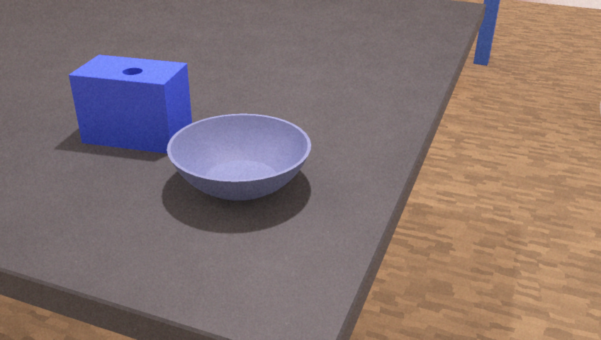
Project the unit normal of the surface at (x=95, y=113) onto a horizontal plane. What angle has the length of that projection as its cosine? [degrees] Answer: 0 degrees
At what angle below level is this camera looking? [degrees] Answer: 31 degrees
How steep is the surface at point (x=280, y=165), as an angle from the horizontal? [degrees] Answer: 39 degrees
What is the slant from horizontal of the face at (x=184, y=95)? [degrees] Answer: 90 degrees
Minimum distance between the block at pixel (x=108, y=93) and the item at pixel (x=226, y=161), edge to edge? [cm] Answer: 2.8 centimeters
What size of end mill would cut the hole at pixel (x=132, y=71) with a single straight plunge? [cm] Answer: 2.0 centimeters
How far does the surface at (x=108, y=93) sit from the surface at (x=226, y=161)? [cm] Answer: 13.3 centimeters
